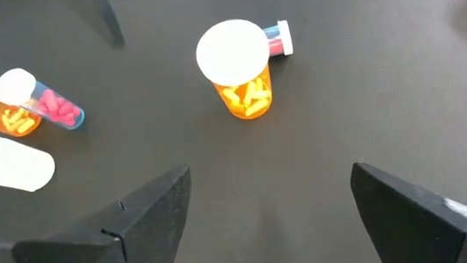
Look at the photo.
Query: If the white cap at pixel 232,53 slid steadily leftward across the picture while the orange bottle at pixel 4,118 stayed put, would their side-to-side gap shrink at first? Return JSON.
Result: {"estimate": "yes"}
Query: To crop the white cap at pixel 232,53 out of this picture while leaving the orange bottle at pixel 4,118 in, which edge, left or right, should the crop come from? Return JSON.
Result: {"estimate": "right"}
Query: If the robot collected items in top-down order as shown in the photo, which of the white cap at pixel 232,53 or the orange bottle at pixel 4,118 would be collected later? Return JSON.
Result: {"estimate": "the orange bottle"}
